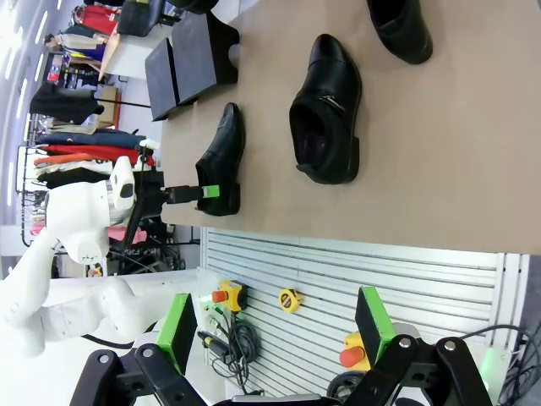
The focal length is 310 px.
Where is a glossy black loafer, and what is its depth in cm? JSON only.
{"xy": [216, 168], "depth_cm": 67.2}
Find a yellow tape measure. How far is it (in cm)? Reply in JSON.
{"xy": [290, 299], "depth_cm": 77.1}
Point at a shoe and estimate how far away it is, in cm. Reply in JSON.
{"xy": [324, 109], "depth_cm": 42.8}
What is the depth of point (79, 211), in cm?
47.3
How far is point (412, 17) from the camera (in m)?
0.308
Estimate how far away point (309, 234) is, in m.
0.562
